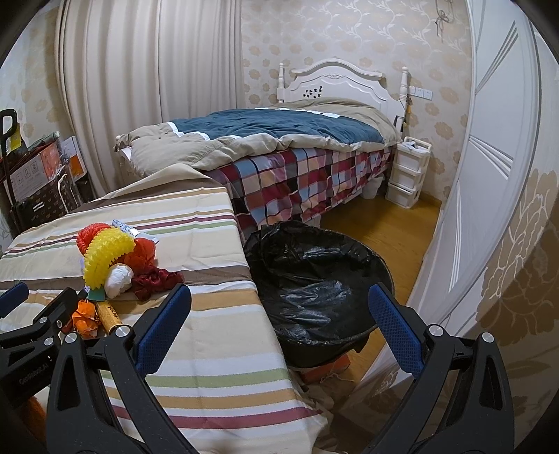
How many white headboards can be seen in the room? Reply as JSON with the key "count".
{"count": 1}
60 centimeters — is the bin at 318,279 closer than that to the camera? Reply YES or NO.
YES
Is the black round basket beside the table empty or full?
It is empty.
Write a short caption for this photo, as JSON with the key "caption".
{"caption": "Colourful bundles on a striped tablecloth in a bedroom"}
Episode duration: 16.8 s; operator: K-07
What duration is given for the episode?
The episode duration is 16.8 s.
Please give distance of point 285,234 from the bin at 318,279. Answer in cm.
11.8 centimeters
